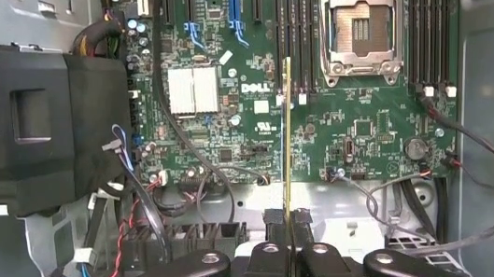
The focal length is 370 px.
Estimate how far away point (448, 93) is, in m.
0.332
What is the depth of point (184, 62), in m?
0.349
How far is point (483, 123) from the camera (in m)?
0.314
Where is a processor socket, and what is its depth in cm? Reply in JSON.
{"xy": [360, 42], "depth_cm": 34.2}
